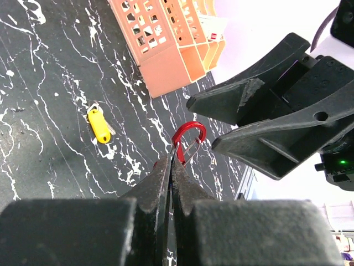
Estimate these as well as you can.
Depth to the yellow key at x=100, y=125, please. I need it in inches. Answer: 12 in
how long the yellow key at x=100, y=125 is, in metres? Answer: 0.05 m
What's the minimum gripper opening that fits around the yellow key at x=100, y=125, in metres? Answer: 0.02 m
